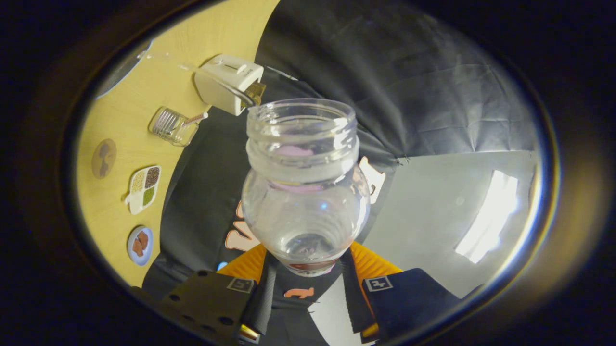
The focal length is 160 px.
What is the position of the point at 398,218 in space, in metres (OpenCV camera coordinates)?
(0.743, 0.386, 1.168)

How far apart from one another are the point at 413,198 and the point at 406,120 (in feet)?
2.44

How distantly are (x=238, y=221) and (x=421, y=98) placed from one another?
1.23 meters

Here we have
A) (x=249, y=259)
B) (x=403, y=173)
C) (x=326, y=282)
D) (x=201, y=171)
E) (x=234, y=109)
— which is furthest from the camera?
(x=403, y=173)

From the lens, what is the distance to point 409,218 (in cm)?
110.0

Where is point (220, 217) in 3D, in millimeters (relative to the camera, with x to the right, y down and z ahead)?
(-440, 215, 650)

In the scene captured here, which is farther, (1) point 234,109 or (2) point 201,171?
(2) point 201,171

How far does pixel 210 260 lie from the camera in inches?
23.46

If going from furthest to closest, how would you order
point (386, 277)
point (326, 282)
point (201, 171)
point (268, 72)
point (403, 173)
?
point (403, 173)
point (326, 282)
point (268, 72)
point (201, 171)
point (386, 277)

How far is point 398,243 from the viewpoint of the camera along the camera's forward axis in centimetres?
106.6

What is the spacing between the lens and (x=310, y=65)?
641 millimetres

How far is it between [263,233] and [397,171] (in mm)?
1502

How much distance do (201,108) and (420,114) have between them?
1.13 metres

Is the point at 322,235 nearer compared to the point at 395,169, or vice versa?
the point at 322,235

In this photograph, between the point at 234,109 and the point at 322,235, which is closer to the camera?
the point at 322,235

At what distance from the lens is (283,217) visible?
0.07 metres

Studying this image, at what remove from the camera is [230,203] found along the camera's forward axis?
2.224 feet

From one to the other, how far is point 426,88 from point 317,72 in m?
0.61

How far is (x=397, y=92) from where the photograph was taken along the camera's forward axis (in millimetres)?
640

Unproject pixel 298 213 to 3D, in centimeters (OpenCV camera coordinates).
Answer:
(-0.6, 1.8, 7.0)

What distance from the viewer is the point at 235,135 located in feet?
2.26

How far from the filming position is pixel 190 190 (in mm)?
580

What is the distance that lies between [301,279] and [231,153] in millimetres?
980
